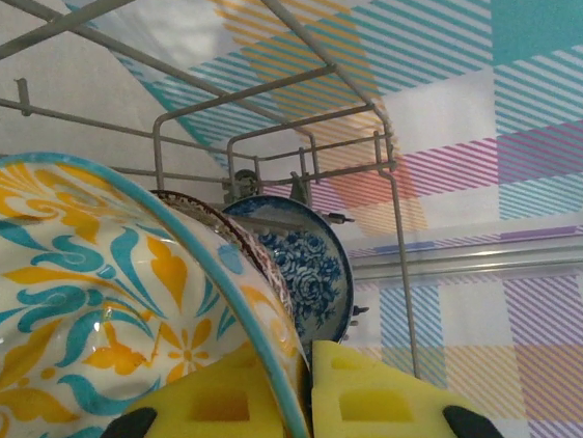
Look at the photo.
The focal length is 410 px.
Comparing the yellow-and-teal bowl at (x=88, y=302) and the surface at (x=333, y=31), the smaller distance from the camera belongs to the yellow-and-teal bowl at (x=88, y=302).
In this image, the blue-white bowl at (x=311, y=271) is behind the surface at (x=129, y=281) by roughly 6.5 in.
Along the camera's viewing axis, the surface at (x=380, y=273) is 24.8 in out.
The vector from the blue-white bowl at (x=311, y=271) to the surface at (x=94, y=320) has a length of 7.0 in.
From where the picture was taken, the surface at (x=94, y=320) is about 5.2 in away.
Seen from the camera, the surface at (x=518, y=228) lies at a depth of 21.0 in.
The yellow-and-teal bowl at (x=88, y=302) and the surface at (x=203, y=277) sit about 1.7 in from each other.
